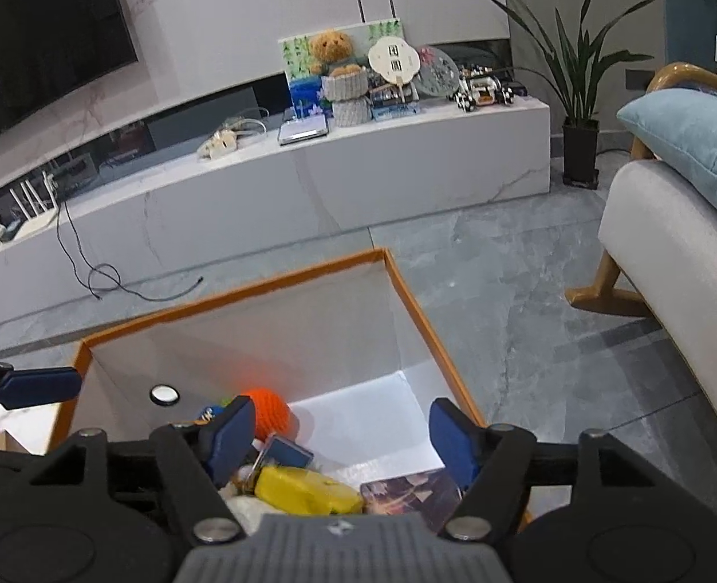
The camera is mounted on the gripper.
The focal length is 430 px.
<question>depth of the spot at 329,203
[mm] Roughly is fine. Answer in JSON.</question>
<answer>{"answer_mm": 1260}</answer>
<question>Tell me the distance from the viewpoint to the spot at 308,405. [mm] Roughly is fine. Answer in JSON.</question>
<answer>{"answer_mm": 320}</answer>
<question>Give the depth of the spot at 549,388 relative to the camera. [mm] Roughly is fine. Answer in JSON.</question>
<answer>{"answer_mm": 754}</answer>
